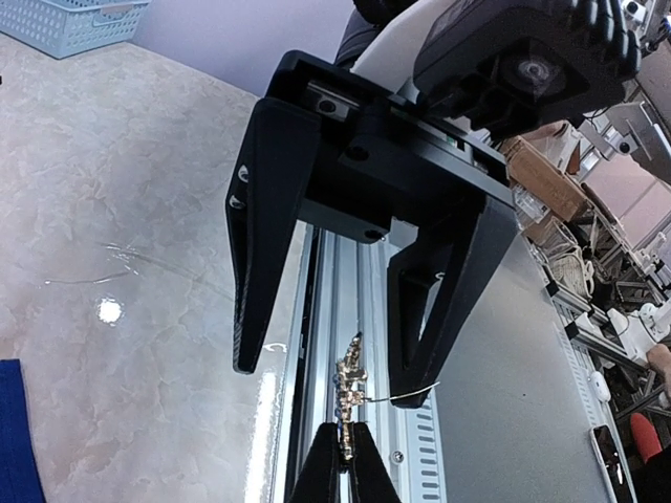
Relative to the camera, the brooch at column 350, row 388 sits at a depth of ten centimetres.
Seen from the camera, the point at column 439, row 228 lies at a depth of fifteen centimetres.
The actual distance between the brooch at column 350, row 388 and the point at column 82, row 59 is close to sixty centimetres.
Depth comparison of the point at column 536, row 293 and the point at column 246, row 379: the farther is the point at column 536, row 293.
